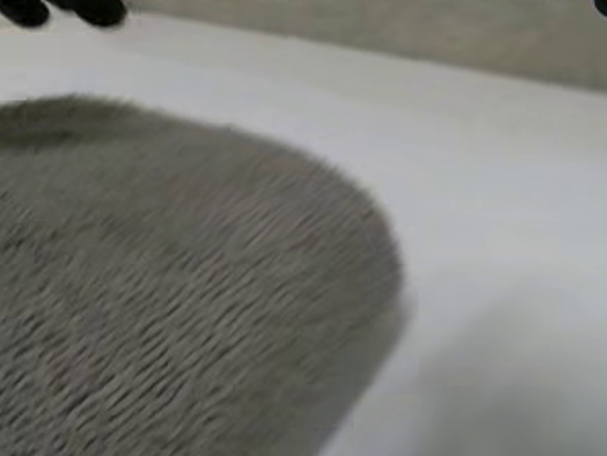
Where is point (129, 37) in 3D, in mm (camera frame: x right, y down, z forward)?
(-170, -186, 782)

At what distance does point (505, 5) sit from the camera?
667mm

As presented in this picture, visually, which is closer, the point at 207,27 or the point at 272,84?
the point at 272,84

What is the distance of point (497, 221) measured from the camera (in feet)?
1.250

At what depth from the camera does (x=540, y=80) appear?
2.193 feet

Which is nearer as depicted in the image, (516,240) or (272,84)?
(516,240)

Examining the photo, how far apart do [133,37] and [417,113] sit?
13.72 inches

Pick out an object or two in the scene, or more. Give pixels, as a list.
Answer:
- towel (23,397)

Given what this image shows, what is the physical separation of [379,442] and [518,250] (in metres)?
0.150

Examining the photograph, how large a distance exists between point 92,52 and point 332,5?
0.748ft

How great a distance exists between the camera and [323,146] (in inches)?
18.85

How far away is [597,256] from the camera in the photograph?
0.349 m

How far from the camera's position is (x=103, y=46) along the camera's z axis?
736 mm

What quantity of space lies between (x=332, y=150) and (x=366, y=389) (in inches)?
9.36

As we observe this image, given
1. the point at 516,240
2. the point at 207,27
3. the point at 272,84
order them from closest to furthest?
1. the point at 516,240
2. the point at 272,84
3. the point at 207,27

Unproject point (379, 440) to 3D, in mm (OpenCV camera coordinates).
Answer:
(21, 61, 231)

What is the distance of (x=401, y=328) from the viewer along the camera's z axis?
0.287 meters

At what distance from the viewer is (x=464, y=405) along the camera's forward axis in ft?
0.809
